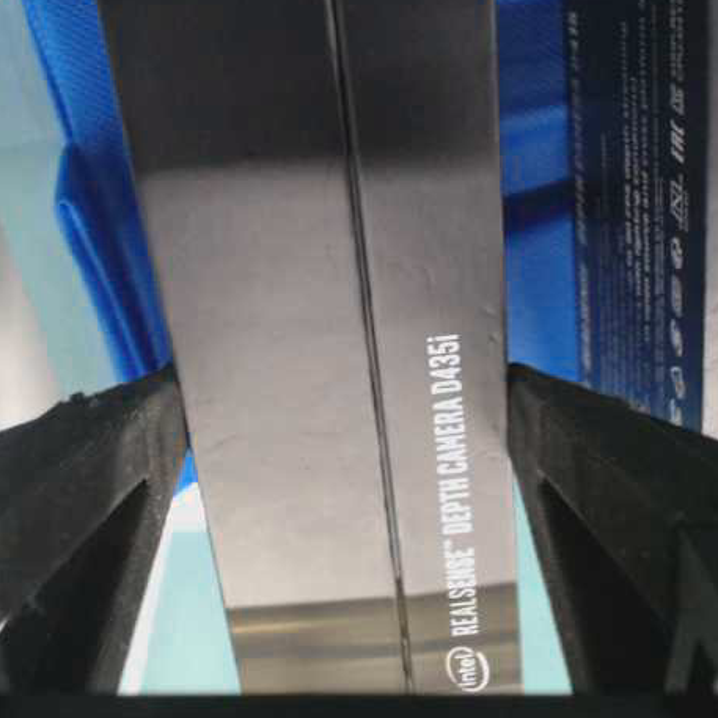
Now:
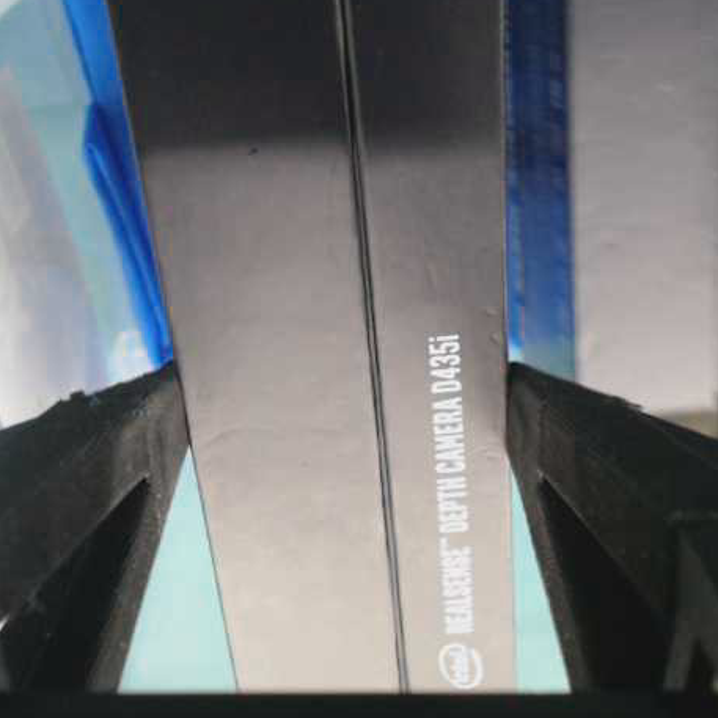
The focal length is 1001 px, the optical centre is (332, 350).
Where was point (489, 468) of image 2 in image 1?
moved
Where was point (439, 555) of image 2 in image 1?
moved
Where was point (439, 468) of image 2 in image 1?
moved
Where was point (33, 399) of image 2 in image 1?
out of view
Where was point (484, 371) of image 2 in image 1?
moved
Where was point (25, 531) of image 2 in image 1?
on the gripper
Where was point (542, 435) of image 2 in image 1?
on the gripper
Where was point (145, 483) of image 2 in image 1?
on the gripper
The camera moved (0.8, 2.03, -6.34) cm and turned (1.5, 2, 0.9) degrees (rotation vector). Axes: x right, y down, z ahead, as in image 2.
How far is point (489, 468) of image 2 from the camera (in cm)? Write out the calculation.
Match in image 1: it moved, so can't triangulate
Depth by eye ≈ 15.6 cm
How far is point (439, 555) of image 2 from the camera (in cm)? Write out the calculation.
Match in image 1: it moved, so can't triangulate
Depth by eye ≈ 16.3 cm
